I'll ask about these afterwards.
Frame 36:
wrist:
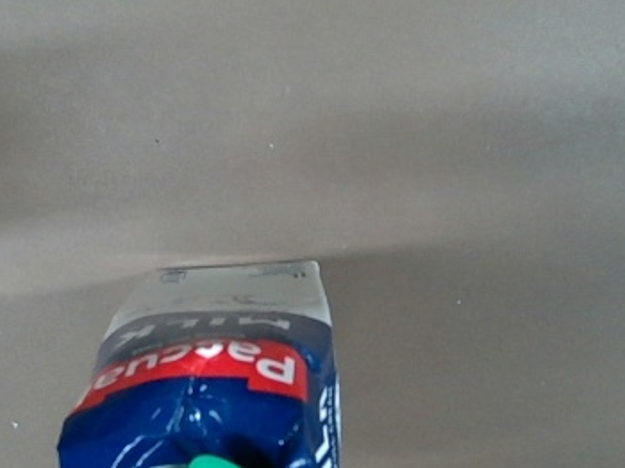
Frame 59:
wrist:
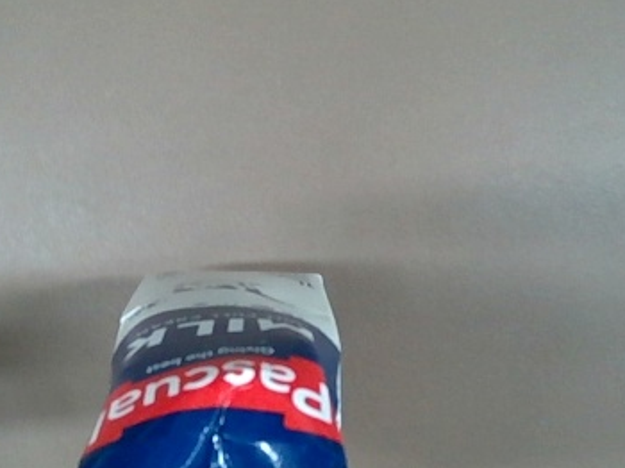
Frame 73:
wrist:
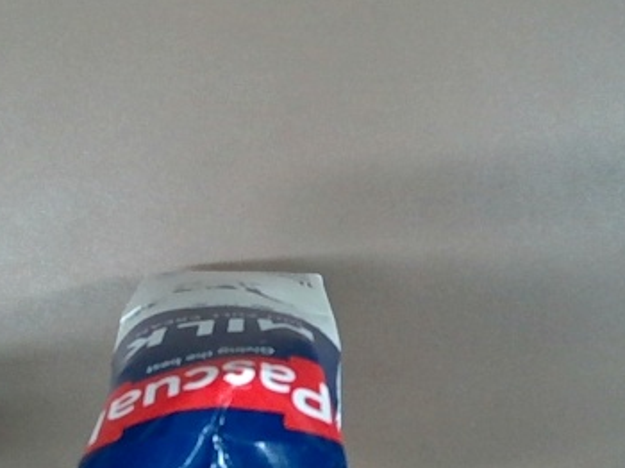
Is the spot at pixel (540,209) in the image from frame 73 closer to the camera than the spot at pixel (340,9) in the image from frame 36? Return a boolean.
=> False
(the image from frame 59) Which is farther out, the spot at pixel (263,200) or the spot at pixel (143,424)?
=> spot at pixel (263,200)
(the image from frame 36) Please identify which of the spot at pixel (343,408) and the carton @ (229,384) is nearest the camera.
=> carton @ (229,384)
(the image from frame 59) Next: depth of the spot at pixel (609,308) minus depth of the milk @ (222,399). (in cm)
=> 24.3
